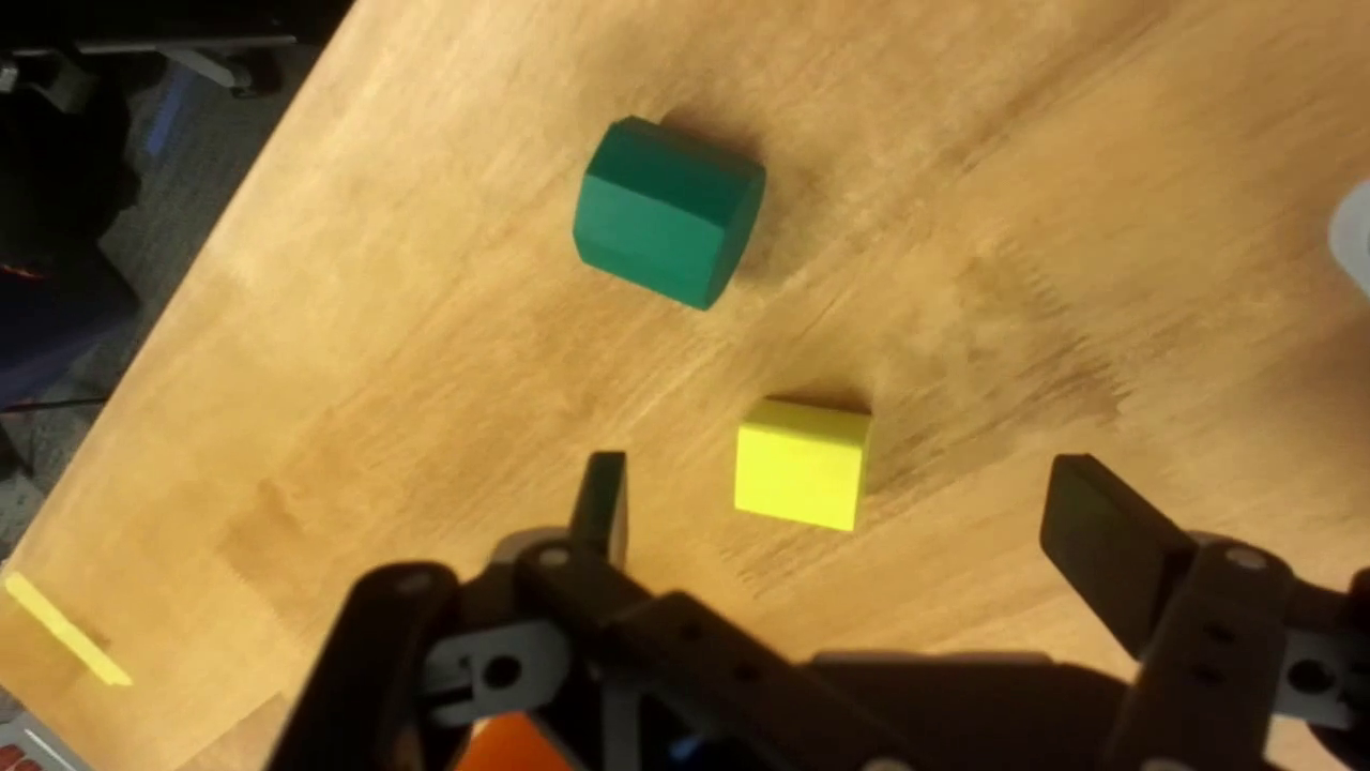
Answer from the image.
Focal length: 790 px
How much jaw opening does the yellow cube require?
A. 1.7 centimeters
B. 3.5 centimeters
B
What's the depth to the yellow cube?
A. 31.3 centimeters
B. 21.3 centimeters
B
